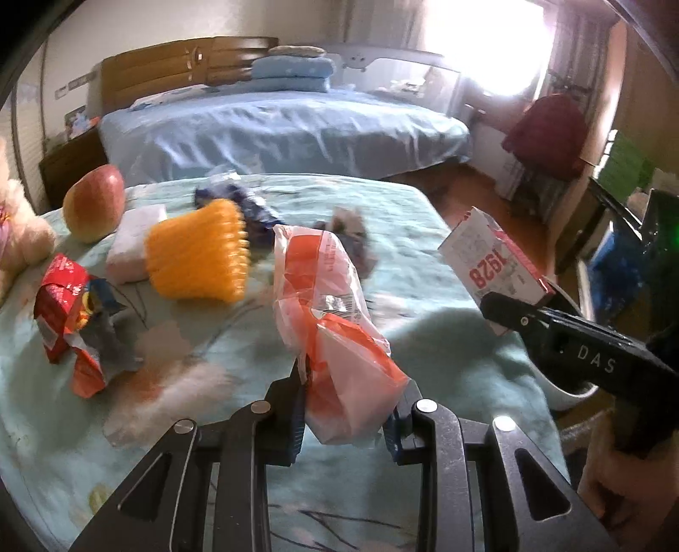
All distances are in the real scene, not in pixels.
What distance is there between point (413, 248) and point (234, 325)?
0.179 m

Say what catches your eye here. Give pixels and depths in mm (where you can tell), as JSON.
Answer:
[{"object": "red snack wrapper", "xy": [70, 314]}, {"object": "grey scrap", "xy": [352, 238], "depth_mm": 186}, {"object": "carton", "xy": [495, 266], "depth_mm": 152}, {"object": "white tissue pack", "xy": [134, 242], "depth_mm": 167}, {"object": "apple", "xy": [96, 204]}, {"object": "blue bed", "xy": [276, 132], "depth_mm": 444}]

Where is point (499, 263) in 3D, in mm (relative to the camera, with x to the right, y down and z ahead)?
(102, -18, 149)

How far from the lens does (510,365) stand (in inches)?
6.63

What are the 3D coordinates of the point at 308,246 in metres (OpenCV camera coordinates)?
(-0.017, -0.022, 0.126)

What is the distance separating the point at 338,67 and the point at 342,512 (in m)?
2.431

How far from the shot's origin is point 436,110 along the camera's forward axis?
137.7 centimetres

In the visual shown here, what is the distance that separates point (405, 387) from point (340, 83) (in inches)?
93.65

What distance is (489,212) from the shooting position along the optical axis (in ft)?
5.072

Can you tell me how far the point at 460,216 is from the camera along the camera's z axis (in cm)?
139.4

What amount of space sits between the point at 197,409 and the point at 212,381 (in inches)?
0.78

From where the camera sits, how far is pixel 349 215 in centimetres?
19.1

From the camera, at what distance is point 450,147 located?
1145 mm

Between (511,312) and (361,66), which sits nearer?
(511,312)

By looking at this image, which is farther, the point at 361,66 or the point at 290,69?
the point at 361,66

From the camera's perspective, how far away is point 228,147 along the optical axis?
1.254 ft

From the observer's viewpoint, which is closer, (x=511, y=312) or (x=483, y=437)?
(x=483, y=437)

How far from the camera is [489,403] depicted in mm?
148
